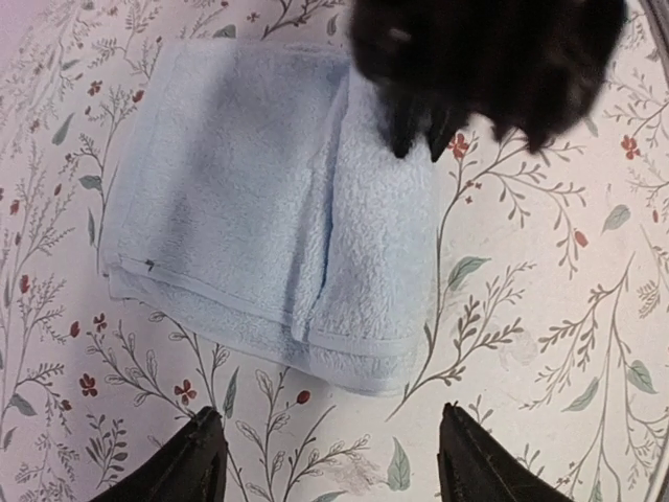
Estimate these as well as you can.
With the gripper held still, toward which side of the image should the flowered cover at (545, 334) be moved to come in line with it?
Answer: left
In this image, which way should the gripper move vertically to get closer to the light blue terry towel at (268, 222)? Answer up or down.
Answer: up
Where is the flowered cover at (545, 334) relative to the light blue terry towel at (268, 222) in the image, left or right?
Answer: right
